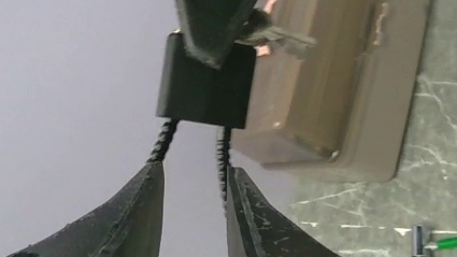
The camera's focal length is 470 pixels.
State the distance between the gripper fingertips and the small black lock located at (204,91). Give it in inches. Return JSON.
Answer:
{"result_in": 1.3}
